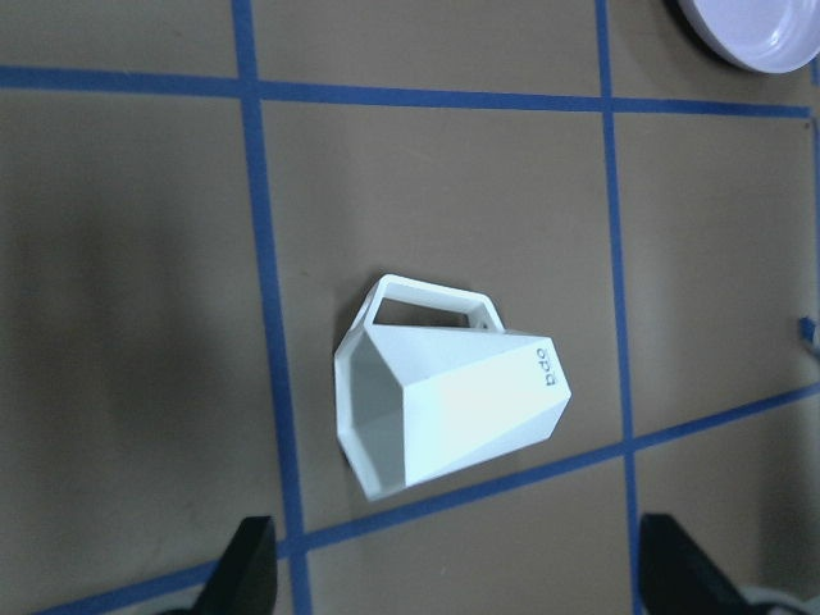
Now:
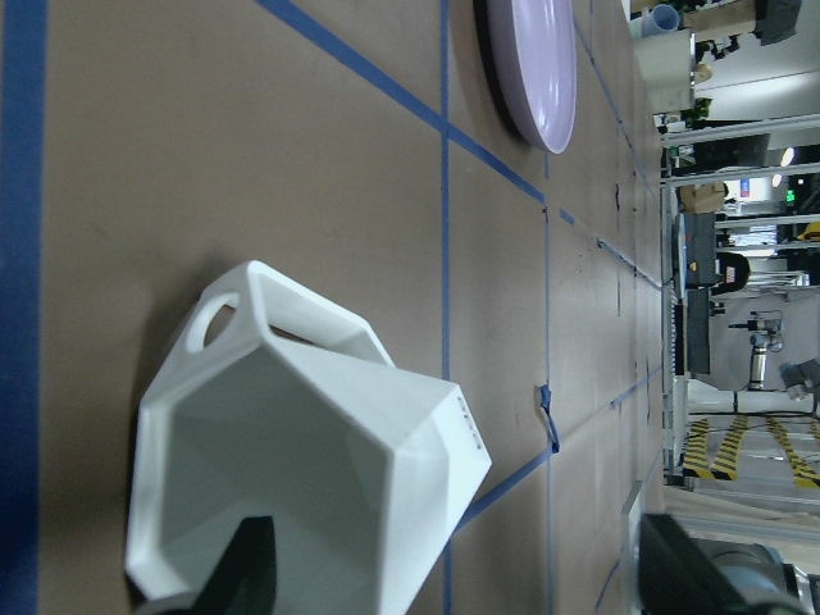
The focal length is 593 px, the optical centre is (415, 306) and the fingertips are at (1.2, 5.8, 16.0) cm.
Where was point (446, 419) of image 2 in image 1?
[503, 365]
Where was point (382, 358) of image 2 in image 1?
[492, 322]
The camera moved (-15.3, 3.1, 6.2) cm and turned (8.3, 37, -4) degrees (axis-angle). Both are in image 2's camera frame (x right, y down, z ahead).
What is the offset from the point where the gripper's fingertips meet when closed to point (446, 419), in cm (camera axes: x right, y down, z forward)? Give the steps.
Same point in image 1: (503, 365)
Lens distortion: small
Corrected for the turn = (503, 365) rotated by (-8.3, -37, 4) degrees = (79, 462)
Disparity in x = 79 - 446 = -367 px
Pixels from centre = 79 - 415 = -336 px
Depth = (focal length · move right - pixels from centre · move ahead) / disparity = (593 · (-15.3) - (-336) · 6.2) / (-367) = (-9072.9 - (-2083.2)) / (-367) = -6989.7 / (-367) = 19.0 cm
Right of the camera = (x - centre x) · depth / focal length = (446 - 415) · 19.0 / 593 = 1.0 cm
Down from the camera = (y - centre y) · depth / focal length = (419 - 306) · 19.0 / 593 = 3.6 cm
From the fingertips = (right, down, depth) - fingertips = (1.0, 3.6, 19.0) - (1.2, 5.8, 16.0) = (-0.2, -2.2, 3.0) cm
Would closing now pinch that exact spot? no
